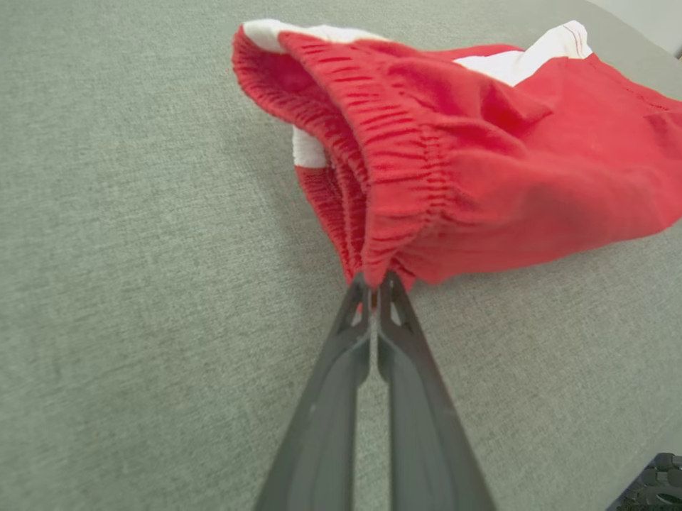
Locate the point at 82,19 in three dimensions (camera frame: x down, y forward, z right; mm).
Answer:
(-126, 183, -138)

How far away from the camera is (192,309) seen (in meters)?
0.117

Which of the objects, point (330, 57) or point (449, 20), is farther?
point (449, 20)

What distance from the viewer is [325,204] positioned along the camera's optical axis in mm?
130

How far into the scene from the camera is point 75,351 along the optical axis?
0.346 feet

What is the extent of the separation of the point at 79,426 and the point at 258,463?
50 mm

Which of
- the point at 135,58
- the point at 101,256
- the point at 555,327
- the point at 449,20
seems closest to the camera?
the point at 101,256

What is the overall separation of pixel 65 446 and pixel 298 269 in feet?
0.268

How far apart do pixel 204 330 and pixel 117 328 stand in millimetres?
25

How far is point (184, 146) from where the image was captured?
14.5 centimetres

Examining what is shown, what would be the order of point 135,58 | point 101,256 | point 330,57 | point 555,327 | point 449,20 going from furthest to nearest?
point 449,20
point 135,58
point 555,327
point 101,256
point 330,57

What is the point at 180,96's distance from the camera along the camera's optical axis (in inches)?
6.25

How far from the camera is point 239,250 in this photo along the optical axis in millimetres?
128

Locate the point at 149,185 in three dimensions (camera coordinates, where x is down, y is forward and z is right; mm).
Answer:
(-26, 133, -72)

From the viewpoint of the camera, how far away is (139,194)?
0.430 feet

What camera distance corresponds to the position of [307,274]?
12.9cm

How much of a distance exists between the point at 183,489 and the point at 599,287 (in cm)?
19.0

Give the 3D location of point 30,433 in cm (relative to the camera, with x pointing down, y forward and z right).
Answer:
(4.8, 9.5, -8.3)

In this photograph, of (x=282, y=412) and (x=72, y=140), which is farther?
(x=72, y=140)

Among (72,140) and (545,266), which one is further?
(545,266)

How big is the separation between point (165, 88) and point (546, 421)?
21.9cm

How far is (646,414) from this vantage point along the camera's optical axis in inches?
5.84

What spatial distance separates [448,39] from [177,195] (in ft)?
0.741
